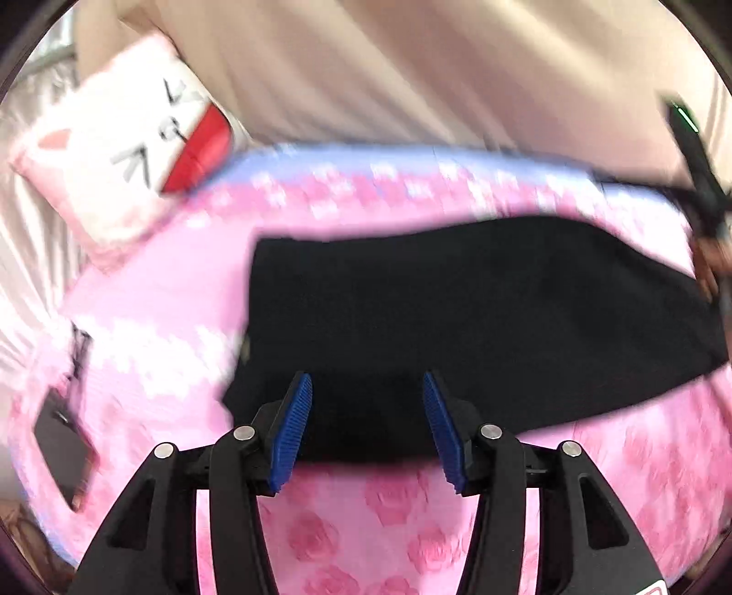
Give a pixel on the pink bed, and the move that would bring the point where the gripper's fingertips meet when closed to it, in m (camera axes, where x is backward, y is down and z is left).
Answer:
(151,320), offset (-0.108, -0.019, 0.234)

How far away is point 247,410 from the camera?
0.172m

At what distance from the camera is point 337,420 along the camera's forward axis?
0.553 ft

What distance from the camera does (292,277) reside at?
0.217 metres

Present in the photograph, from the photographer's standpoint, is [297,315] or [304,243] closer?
[297,315]

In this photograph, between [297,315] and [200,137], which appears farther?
[200,137]

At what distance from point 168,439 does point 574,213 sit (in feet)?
1.859

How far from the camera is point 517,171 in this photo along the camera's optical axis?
41.1 centimetres

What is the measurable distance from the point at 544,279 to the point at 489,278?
0.204 feet

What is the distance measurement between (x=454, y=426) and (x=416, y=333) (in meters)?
0.124

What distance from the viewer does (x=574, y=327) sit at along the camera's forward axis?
0.202m

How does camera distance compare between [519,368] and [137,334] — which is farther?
[137,334]

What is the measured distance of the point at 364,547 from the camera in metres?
0.123

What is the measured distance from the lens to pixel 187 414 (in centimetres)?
17.6

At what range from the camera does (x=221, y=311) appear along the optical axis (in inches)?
9.52

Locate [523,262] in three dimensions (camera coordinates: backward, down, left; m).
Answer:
(-0.240, -0.041, -0.148)

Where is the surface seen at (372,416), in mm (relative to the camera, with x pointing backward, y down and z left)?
(-169, 70, -2)

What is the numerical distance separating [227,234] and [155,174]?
19.0 cm
